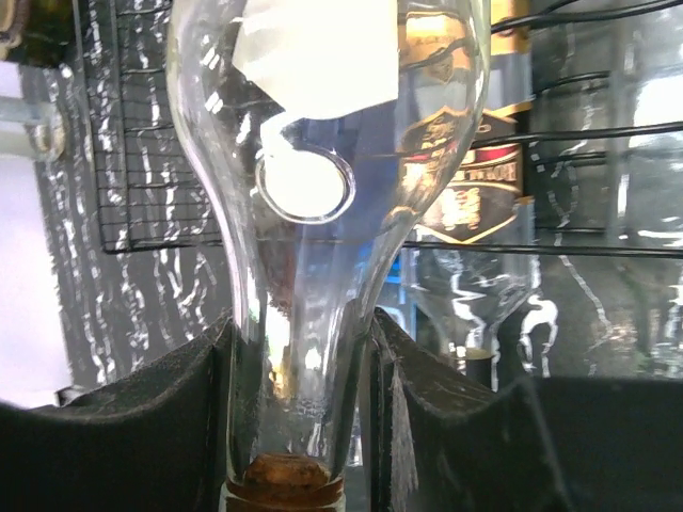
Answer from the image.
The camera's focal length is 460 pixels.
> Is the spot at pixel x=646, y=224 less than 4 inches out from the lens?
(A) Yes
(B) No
B
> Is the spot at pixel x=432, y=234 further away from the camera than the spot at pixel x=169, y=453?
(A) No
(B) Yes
B
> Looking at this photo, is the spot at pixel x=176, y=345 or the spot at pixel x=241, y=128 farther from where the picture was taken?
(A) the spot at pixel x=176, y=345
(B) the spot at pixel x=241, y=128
A
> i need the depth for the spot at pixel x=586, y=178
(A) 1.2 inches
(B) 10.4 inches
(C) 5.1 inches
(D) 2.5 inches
B
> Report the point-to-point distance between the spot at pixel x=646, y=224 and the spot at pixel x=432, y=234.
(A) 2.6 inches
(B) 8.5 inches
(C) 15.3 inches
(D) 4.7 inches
D
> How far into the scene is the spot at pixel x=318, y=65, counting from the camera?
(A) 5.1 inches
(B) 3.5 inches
B
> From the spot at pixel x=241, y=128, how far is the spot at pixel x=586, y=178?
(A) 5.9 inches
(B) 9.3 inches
B
